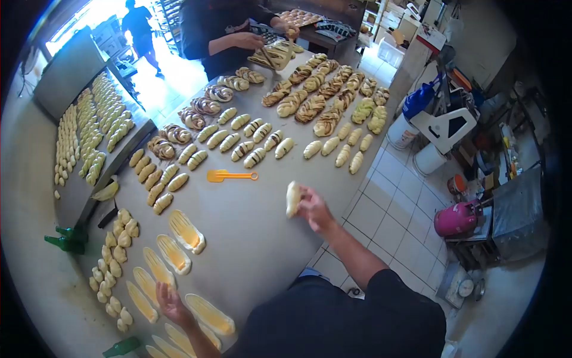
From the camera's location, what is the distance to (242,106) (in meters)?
0.804

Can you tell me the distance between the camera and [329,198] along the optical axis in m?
0.627

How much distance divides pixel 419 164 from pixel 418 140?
401mm

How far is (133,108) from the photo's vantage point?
75.2 cm

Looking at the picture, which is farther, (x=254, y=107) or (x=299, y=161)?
(x=254, y=107)

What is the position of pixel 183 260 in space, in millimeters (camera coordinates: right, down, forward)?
(-319, 275, 532)

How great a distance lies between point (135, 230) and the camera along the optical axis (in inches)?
21.81

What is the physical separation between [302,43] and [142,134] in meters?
1.459

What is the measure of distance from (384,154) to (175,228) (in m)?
1.875

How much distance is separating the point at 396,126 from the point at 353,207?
3.257ft

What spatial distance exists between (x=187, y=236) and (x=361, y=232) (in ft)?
4.395

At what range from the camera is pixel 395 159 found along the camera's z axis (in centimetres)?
160.9

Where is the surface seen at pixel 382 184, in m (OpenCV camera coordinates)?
(1.026, 0.037, 1.540)

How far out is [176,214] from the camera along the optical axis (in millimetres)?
601

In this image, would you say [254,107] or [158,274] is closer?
[158,274]

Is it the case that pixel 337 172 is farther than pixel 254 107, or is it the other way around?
pixel 254 107

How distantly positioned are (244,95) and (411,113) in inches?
57.51

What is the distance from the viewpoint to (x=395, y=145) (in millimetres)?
1635

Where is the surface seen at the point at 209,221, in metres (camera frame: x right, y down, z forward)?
(-0.222, 0.139, 0.578)

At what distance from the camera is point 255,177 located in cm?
64.6

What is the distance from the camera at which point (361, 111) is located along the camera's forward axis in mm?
722
